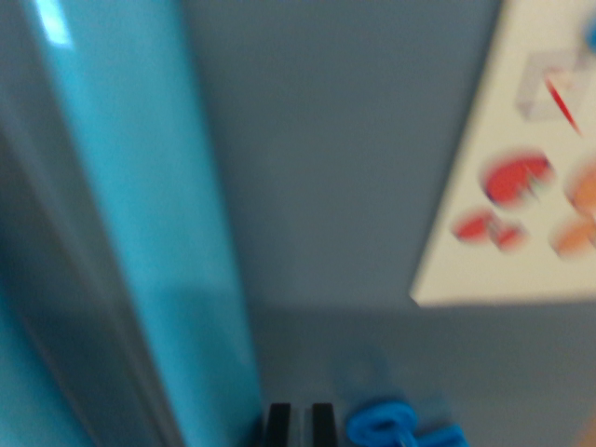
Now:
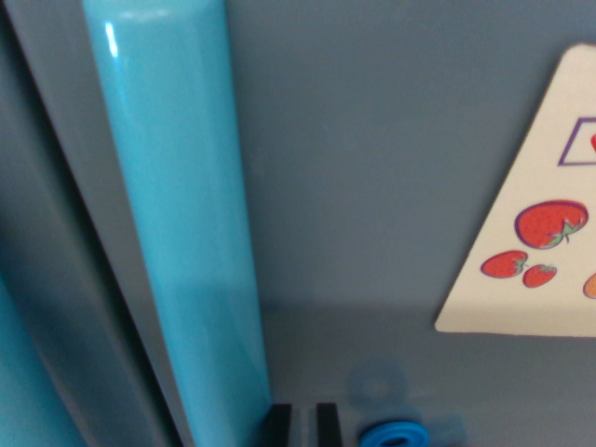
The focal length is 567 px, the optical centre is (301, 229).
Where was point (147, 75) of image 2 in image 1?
out of view
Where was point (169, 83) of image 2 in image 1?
out of view
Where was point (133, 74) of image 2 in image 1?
out of view
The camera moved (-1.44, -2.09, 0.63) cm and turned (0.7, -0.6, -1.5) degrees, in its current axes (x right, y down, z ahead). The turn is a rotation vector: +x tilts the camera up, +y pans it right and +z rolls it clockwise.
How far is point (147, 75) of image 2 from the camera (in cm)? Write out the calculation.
Same point in image 1: out of view, so can't triangulate
Depth ≈ 10.2 cm
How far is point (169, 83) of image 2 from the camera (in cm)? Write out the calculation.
Same point in image 1: out of view, so can't triangulate
Depth ≈ 10.3 cm
